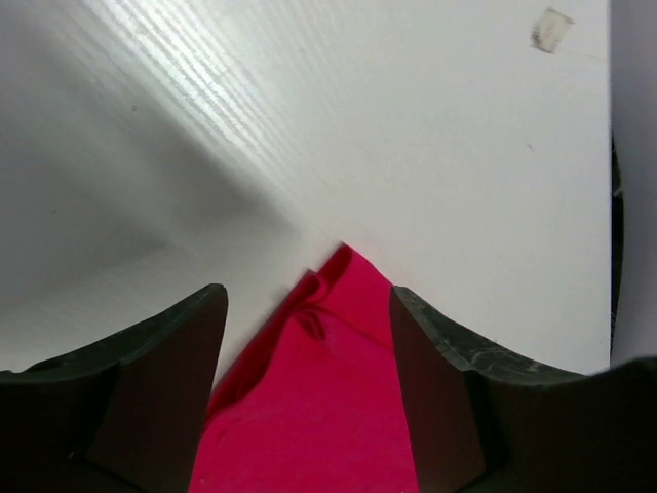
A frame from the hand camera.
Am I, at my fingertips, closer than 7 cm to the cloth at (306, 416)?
No.
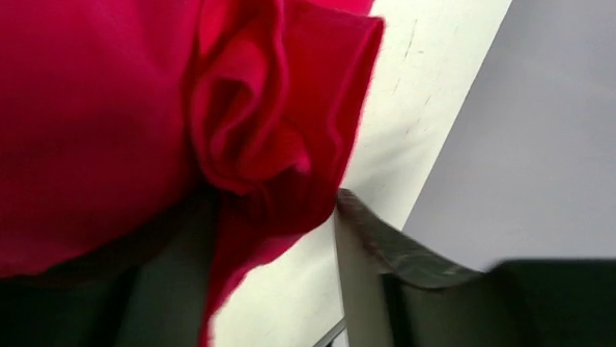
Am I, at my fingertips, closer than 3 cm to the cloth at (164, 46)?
No.
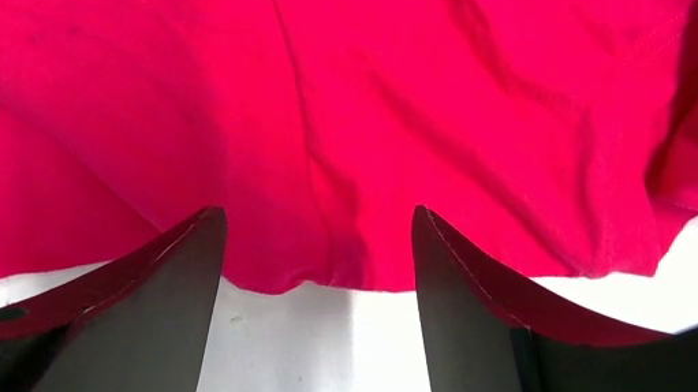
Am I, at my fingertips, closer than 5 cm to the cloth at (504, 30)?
No.
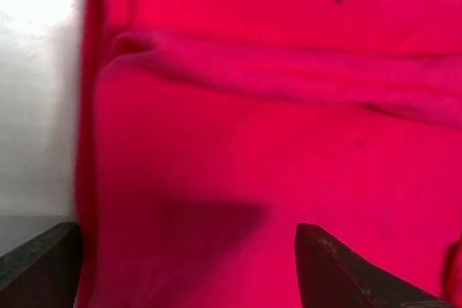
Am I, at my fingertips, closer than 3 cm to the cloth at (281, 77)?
No.
